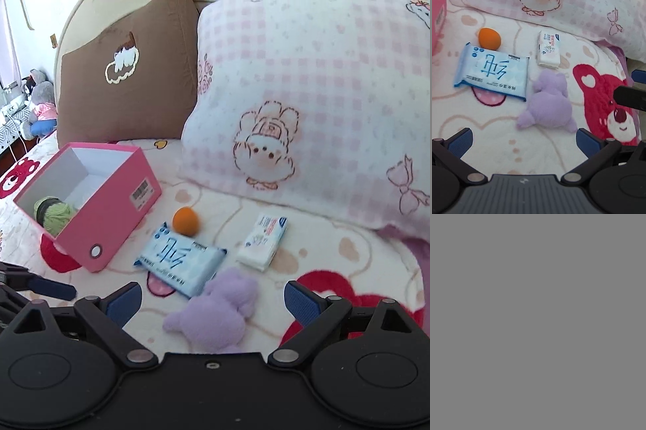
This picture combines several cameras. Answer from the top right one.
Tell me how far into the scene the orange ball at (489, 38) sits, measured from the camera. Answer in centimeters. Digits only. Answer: 25.8
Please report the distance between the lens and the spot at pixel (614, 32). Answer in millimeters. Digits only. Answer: 388
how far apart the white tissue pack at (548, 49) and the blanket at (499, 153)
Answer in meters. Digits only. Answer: 0.217
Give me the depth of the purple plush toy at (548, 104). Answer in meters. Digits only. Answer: 0.264
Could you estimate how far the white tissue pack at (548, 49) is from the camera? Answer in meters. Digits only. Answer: 0.317
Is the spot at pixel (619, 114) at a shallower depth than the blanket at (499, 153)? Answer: no
